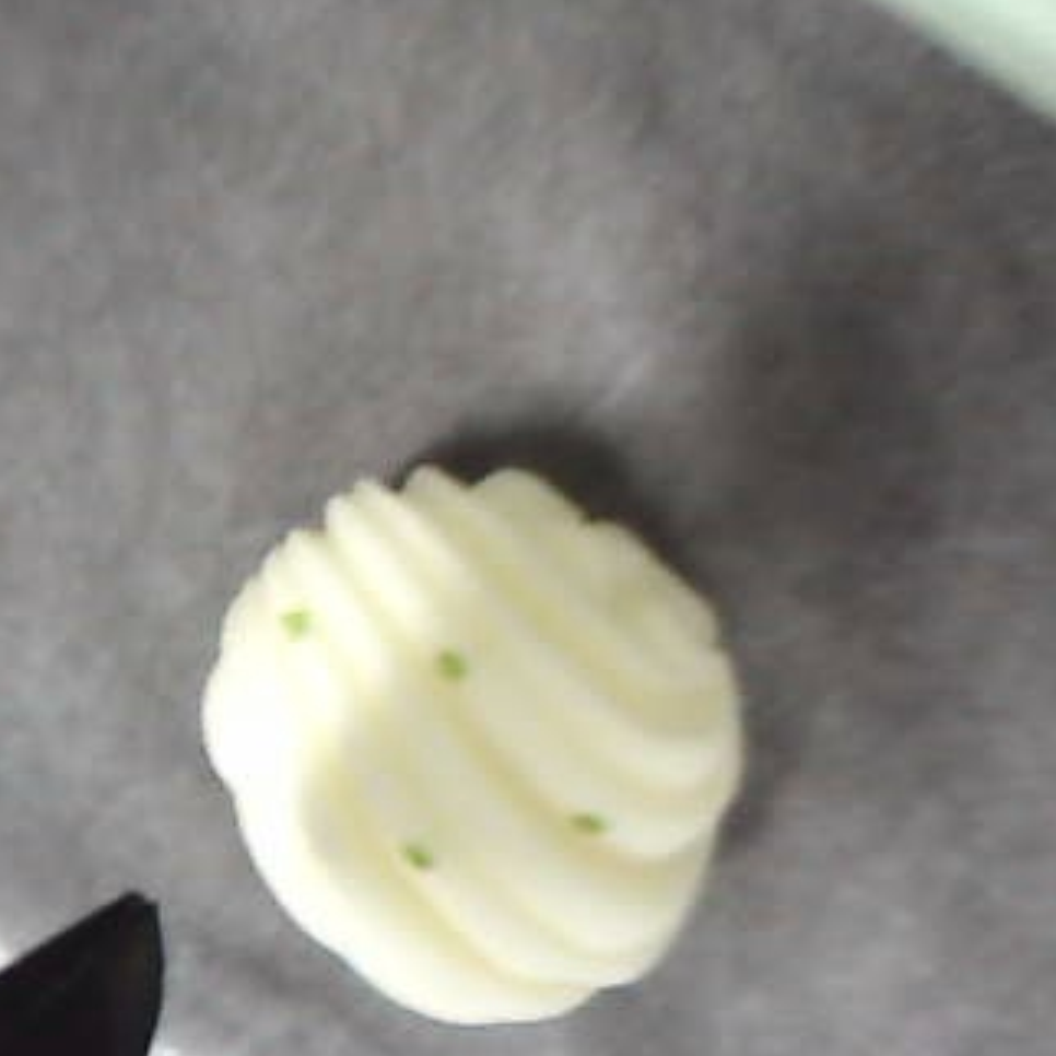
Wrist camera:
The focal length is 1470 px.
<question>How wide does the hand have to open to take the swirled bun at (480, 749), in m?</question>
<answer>0.055 metres</answer>
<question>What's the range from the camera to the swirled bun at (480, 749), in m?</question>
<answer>0.134 metres</answer>
